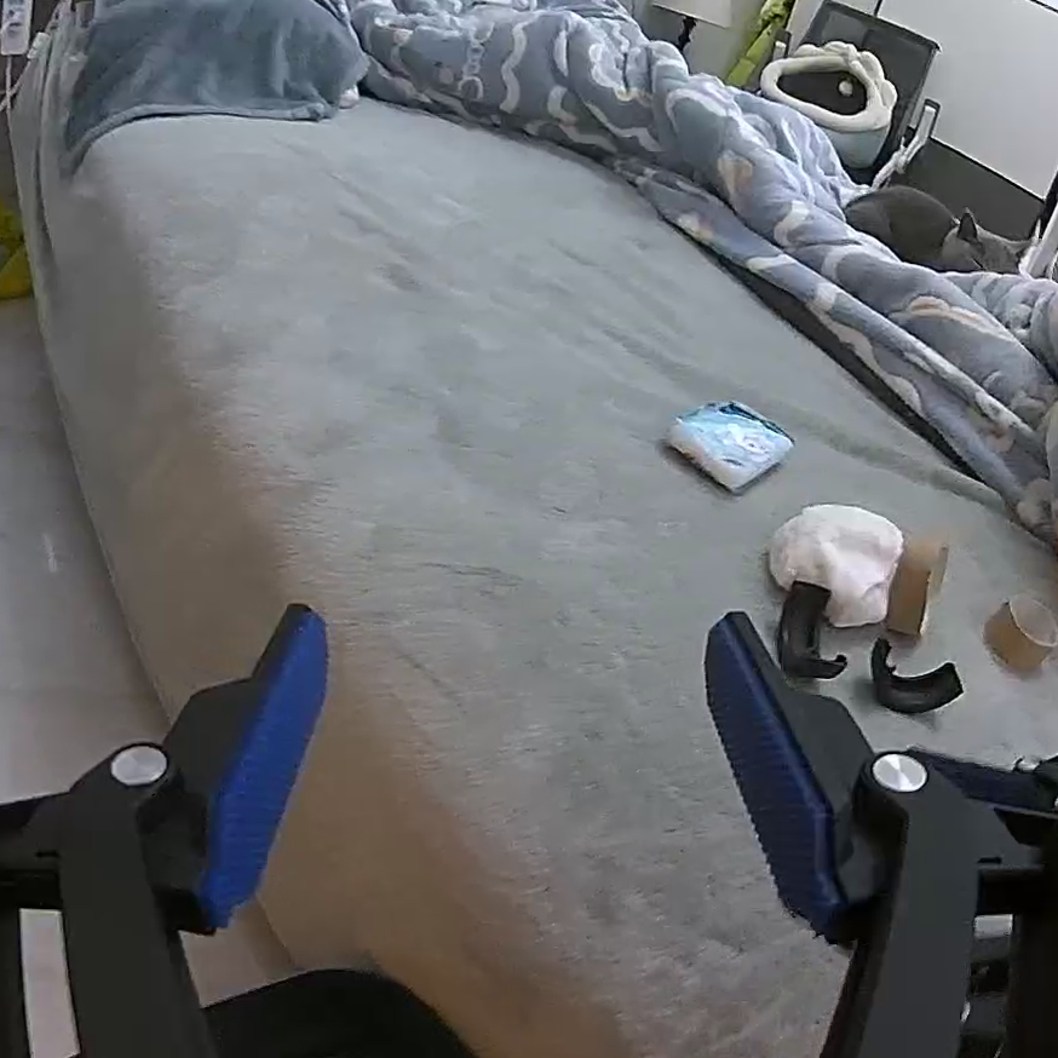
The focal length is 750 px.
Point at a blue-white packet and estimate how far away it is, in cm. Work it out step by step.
Position in the image: (730, 444)
Opposite edges: (688, 410), (768, 472)
Size in pixels = √((768 - 688)² + (472 - 410)²) = 101 px
Actual size ≈ 6.1 cm
Distance from the camera = focal length × actual size / size in pixels = 750 × 6.1 / 101 = 45.3 cm
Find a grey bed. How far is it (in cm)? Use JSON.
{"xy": [472, 381], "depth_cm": 43.6}
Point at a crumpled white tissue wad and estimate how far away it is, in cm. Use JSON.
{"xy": [835, 559], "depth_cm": 32.5}
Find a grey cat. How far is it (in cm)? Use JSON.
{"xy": [930, 224], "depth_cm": 84.2}
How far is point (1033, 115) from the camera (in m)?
1.647
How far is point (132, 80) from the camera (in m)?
0.767
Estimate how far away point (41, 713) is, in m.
0.583
